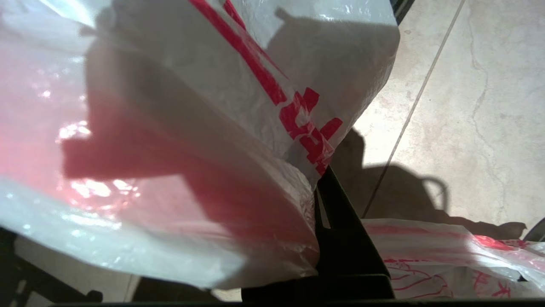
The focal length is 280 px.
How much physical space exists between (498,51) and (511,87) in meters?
0.04

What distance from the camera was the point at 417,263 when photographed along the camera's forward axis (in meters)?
0.32

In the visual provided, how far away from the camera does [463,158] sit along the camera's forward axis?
1.118ft

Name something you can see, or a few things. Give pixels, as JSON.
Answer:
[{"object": "bag", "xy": [178, 140]}]

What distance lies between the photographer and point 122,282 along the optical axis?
1.577 feet

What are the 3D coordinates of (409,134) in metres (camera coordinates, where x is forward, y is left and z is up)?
(0.354, -0.175, 0.024)

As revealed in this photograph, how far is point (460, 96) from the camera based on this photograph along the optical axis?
0.34 m

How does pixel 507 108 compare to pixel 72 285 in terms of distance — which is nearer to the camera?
pixel 507 108

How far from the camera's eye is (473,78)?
330 millimetres

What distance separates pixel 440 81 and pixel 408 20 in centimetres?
8.6

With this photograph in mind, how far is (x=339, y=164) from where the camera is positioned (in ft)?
1.25

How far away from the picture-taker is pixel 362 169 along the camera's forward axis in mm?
372

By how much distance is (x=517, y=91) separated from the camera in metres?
0.32

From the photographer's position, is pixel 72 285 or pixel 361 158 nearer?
pixel 361 158

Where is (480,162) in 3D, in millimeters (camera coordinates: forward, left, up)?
(337, -255, -11)

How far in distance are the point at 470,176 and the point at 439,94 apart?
110 millimetres

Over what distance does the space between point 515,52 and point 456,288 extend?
0.28m
